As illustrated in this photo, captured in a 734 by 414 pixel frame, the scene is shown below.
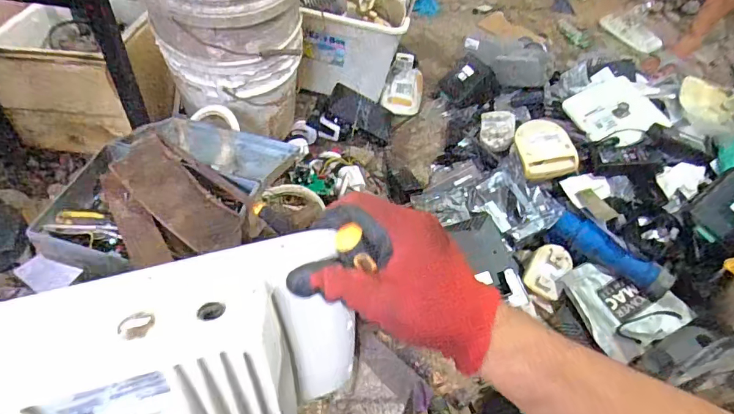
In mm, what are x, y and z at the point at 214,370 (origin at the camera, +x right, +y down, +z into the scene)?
(-102, 109, 306)

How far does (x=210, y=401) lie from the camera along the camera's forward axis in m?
0.317

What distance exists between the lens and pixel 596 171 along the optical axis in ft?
3.367

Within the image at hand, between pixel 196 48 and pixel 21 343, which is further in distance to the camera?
pixel 196 48

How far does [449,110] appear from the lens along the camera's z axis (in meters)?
1.326

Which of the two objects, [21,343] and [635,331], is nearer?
[21,343]

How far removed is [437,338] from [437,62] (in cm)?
138.5

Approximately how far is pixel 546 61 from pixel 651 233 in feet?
1.836

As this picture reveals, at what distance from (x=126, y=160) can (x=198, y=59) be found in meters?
0.375

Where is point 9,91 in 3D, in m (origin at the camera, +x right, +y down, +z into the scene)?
(-0.743, -0.240, 0.957)

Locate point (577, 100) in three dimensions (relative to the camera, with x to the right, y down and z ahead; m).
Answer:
(0.519, -0.262, 1.138)

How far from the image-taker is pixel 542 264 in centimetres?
97.0

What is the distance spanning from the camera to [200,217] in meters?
0.517

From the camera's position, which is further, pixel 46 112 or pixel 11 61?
pixel 46 112

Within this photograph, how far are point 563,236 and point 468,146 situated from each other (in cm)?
32.9

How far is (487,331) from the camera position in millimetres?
293

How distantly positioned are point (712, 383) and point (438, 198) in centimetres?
62.7

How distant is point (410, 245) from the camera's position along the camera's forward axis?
12.08 inches

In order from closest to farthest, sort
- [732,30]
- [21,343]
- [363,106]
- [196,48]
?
[21,343]
[196,48]
[363,106]
[732,30]

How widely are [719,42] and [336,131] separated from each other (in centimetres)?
139.3

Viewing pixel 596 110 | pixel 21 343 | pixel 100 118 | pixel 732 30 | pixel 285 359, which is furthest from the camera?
pixel 732 30

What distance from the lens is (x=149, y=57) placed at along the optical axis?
3.586 ft

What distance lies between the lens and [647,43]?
1612 mm
